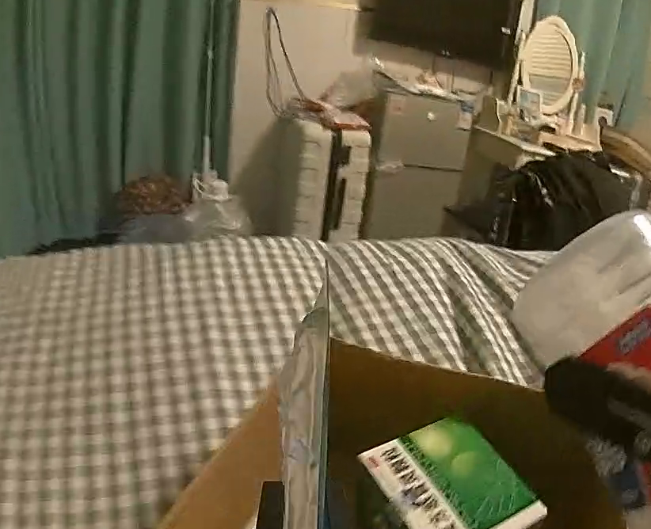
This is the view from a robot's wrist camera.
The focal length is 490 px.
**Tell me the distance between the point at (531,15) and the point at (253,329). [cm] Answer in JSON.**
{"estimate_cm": 238.1}

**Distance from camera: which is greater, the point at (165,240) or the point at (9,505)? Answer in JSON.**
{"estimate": "point at (165,240)"}

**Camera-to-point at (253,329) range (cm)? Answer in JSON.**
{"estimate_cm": 45.9}

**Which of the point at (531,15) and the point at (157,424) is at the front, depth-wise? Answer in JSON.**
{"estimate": "point at (157,424)"}

